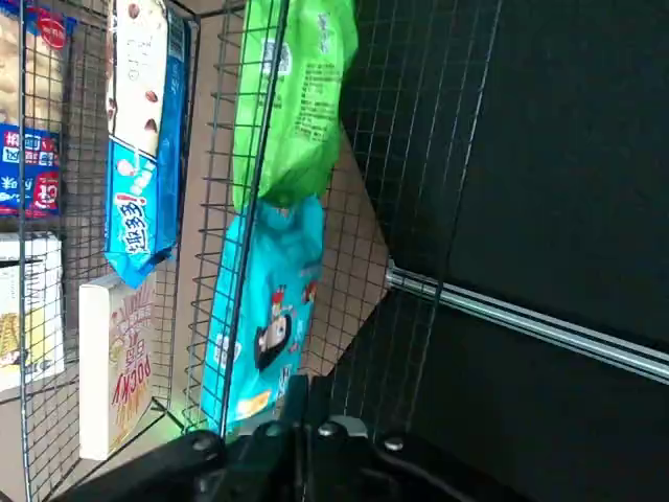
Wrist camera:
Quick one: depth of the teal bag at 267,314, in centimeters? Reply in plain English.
From where the picture was taken, the teal bag at 267,314 is about 20.1cm away.

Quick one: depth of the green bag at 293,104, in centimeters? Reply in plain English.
From where the picture was taken, the green bag at 293,104 is about 18.1cm away.

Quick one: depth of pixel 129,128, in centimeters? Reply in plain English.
From where the picture was taken, pixel 129,128 is about 30.4cm away.

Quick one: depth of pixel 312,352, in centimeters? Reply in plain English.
From where the picture was taken, pixel 312,352 is about 87.8cm away.

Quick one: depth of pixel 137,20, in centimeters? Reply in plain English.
From where the picture was taken, pixel 137,20 is about 29.0cm away.

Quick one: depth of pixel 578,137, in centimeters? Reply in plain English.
From where the picture was taken, pixel 578,137 is about 55.3cm away.

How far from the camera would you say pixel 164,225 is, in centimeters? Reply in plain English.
The depth of pixel 164,225 is 34.4cm.

